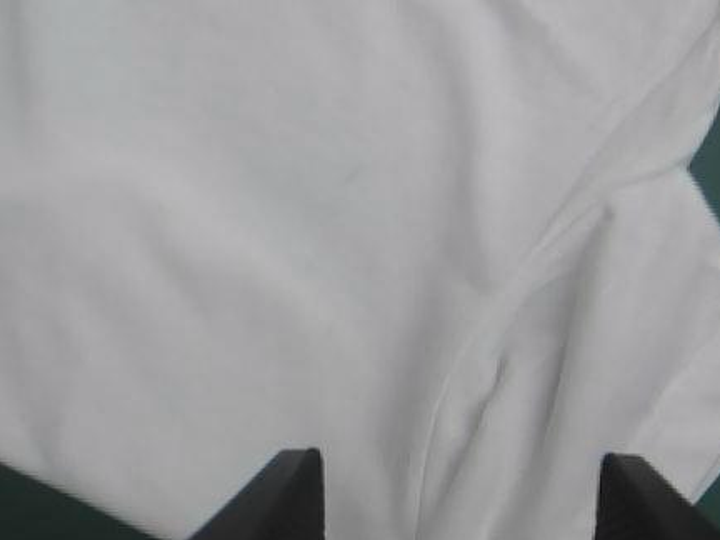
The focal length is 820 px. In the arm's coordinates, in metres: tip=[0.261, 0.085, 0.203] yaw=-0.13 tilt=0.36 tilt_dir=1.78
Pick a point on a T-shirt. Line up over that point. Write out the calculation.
T-shirt: pixel (354, 199)
Where the gripper would land: (504, 395)
Error right in the image ≈ -0.047 m
Error up in the image ≈ 0.058 m
Image right, in the arm's axes = (cos(yaw), sin(yaw)) = (cos(-0.13), sin(-0.13)) = (0.992, -0.130)
Image up, in the arm's axes = (-sin(yaw), cos(yaw)) = (0.130, 0.992)
Move = error right · image right + error up · image up = -0.047 · (0.992, -0.130) + 0.058 · (0.130, 0.992) = (-0.039, 0.064) m
Goal = tip + move = (0.261, 0.085) + (-0.039, 0.064) = (0.222, 0.149) m
Distance to move = √((-0.039)² + 0.064²) = 0.075 m
Lined up before the move (within 0.02 m)? 0.075 ≥ 0.02, so no
